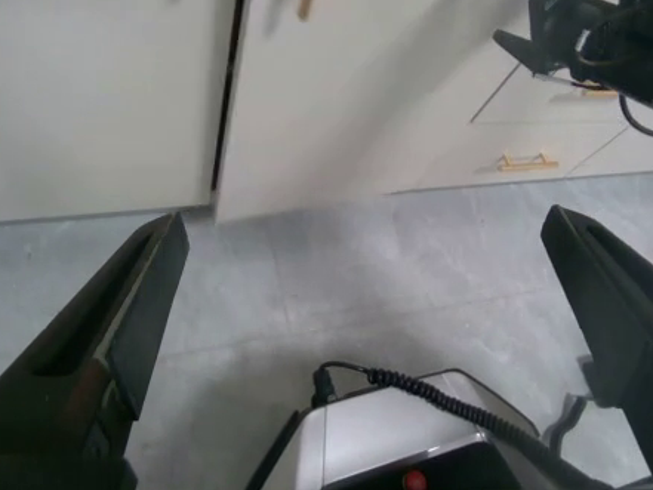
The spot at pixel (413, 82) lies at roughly 0.67 m from the camera.
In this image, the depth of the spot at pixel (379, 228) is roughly 1.04 m.
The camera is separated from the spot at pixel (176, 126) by 0.63 m.
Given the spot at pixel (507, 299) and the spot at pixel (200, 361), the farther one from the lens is the spot at pixel (507, 299).
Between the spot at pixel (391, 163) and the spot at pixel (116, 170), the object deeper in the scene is the spot at pixel (391, 163).
